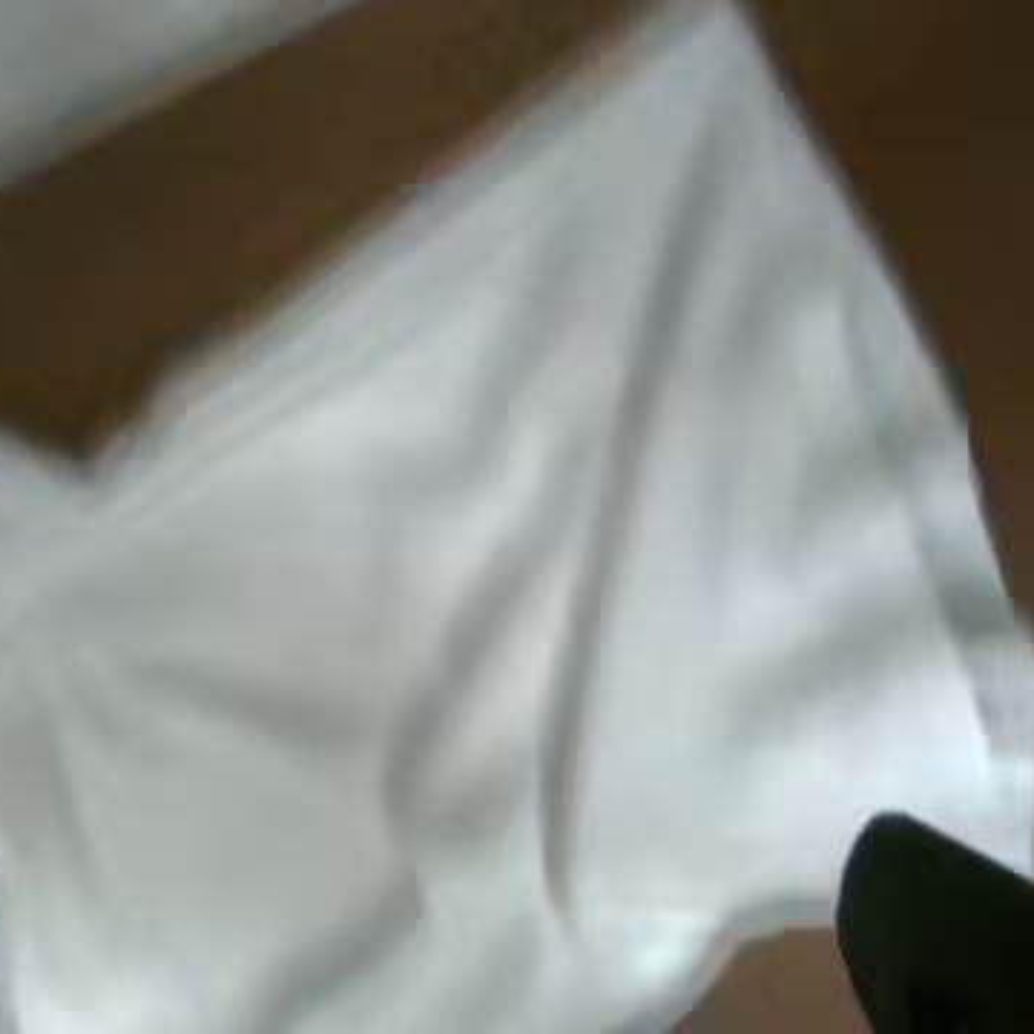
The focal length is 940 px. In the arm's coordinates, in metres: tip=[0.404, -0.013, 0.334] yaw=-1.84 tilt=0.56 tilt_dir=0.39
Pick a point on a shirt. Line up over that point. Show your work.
Shirt: at (446, 633)
Spot straight below the gripper: (690, 598)
Error right in the image ≈ -0.117 m
Error up in the image ≈ -0.021 m
Image right, in the arm's axes = (cos(yaw), sin(yaw)) = (cos(-1.84), sin(-1.84)) = (-0.266, -0.964)
Image up, in the arm's axes = (-sin(yaw), cos(yaw)) = (0.964, -0.266)
Move = error right × image right + error up × image up = -0.117 × (-0.266, -0.964) + (-0.021) × (0.964, -0.266) = (0.011, 0.118) m
New position = tip + move = (0.404, -0.013) + (0.011, 0.118) = (0.415, 0.105) m
Distance to move = √(0.011² + 0.118²) = 0.119 m
Lined up to begin with (within 0.02 m)? 0.119 ≥ 0.02, so no
